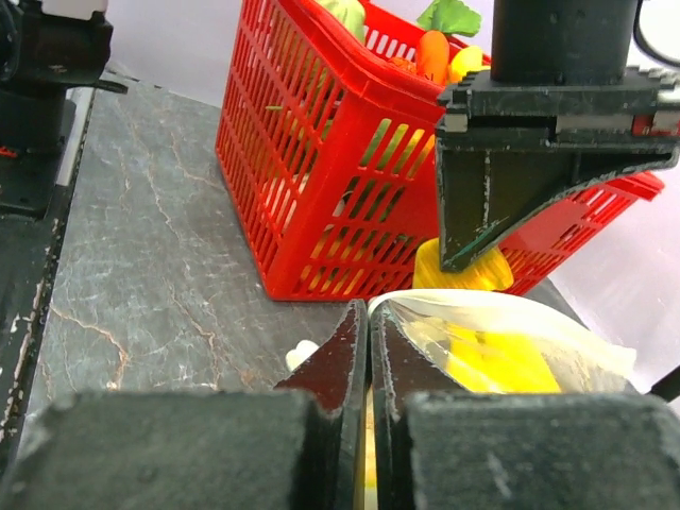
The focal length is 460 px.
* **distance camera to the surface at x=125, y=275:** 387 mm
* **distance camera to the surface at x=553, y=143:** 186 mm
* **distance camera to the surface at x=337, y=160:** 323 mm
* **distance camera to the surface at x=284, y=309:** 436 mm
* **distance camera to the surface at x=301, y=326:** 427 mm
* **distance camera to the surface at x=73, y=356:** 317 mm
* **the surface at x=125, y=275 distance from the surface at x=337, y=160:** 202 mm
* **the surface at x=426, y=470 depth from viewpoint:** 31 mm
